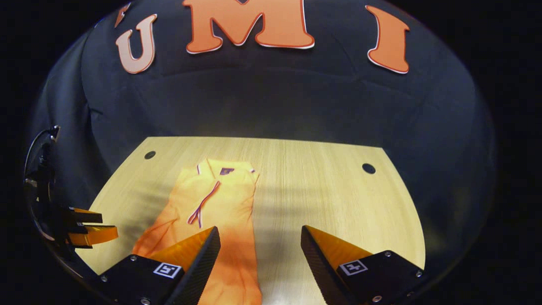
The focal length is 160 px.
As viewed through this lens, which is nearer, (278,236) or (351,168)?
(278,236)

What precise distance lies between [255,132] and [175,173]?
12.92 inches

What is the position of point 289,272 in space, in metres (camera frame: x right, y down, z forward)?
(0.041, 0.243, 0.211)

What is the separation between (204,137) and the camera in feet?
2.08

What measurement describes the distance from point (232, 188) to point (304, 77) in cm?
39.5

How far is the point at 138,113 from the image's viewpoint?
0.51 meters

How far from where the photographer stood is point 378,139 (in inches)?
21.15

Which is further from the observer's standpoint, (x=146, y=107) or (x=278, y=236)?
(x=146, y=107)

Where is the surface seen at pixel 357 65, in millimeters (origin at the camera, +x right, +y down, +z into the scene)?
(244, -275, 338)

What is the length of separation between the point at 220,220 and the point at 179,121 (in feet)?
1.62

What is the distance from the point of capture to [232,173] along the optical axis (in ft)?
1.48

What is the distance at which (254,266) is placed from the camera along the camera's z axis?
0.22 metres

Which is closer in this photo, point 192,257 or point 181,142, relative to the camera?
point 192,257

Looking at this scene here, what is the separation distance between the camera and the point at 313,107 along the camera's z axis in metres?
0.48

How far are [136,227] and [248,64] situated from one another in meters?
0.57

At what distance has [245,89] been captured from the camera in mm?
453

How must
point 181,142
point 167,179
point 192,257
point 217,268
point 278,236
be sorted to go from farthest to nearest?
point 181,142 > point 167,179 > point 278,236 > point 217,268 > point 192,257

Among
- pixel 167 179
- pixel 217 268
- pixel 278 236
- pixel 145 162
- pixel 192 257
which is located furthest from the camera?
pixel 145 162

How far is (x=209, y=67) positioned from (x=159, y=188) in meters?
0.43

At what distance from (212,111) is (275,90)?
0.24m

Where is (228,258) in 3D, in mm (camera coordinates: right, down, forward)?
(-74, 221, 230)

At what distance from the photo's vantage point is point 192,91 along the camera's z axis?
1.525 feet

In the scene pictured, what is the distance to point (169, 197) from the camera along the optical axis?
34.7cm
